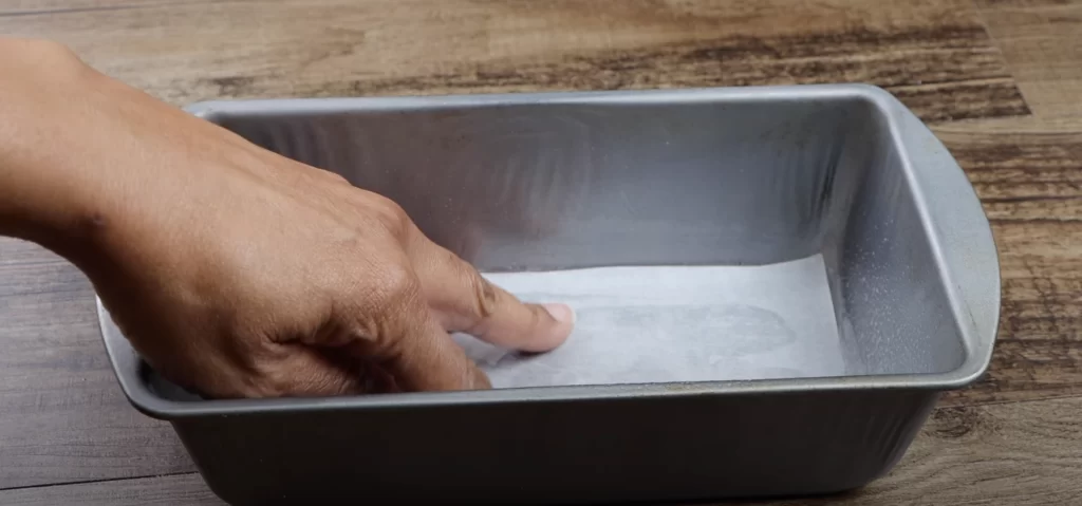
### The parchment paper located at (x=675, y=326) further away than the spot at pixel (x=963, y=17)?
No.

### Tell me how far into the scene the spot at pixel (x=176, y=268) sits, measured from the camera. Use centimeters.
The range from the camera to the spot at pixel (x=176, y=268) is 33.2 cm.

### Determine the distance from the parchment paper located at (x=675, y=326) to the spot at pixel (x=43, y=133). Use centimeters.
The segment joining the parchment paper located at (x=675, y=326) and the spot at pixel (x=43, y=133) has a length of 21.6 cm.

